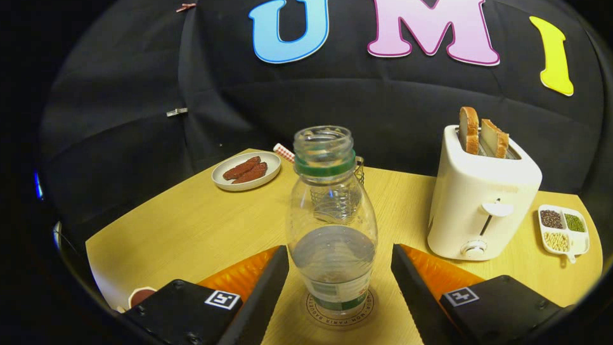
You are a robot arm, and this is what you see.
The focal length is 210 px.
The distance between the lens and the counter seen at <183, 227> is 376 mm.
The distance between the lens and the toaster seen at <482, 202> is 151 mm.
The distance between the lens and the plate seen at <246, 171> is 544 mm.
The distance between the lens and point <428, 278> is 84 mm.
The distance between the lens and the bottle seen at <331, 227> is 106 mm.
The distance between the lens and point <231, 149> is 904 mm.
